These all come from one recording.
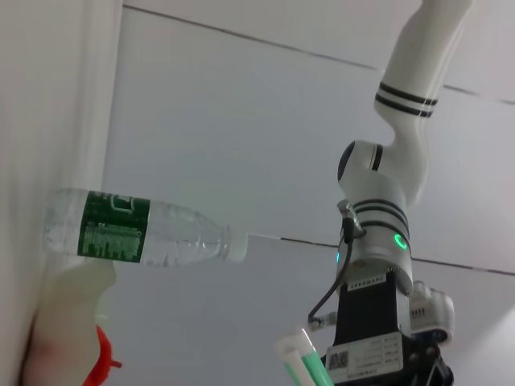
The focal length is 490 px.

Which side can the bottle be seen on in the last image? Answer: Left.
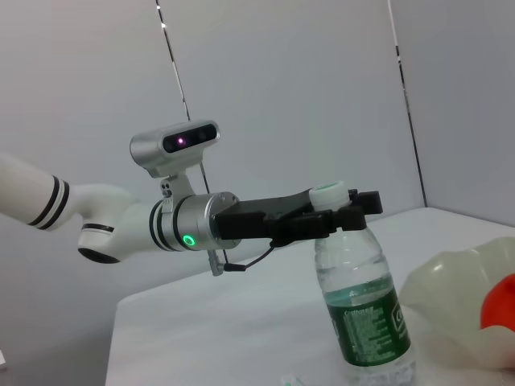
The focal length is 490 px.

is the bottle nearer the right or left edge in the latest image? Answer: Right.
